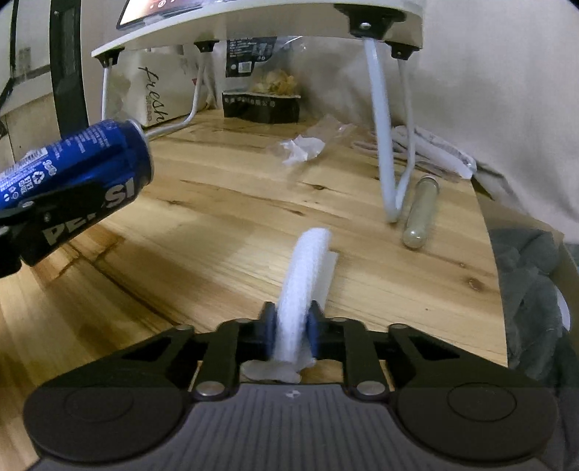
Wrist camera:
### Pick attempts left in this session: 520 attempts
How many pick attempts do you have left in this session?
I have 520 attempts left in this session.

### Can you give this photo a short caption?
Gripper reaching toward white tissue on wooden table

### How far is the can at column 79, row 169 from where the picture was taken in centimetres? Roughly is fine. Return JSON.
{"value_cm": 11}

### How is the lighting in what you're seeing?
The scene is evenly lit and bright enough to see the tabletop clearly.

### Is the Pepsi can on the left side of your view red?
No, the Pepsi can is blue.

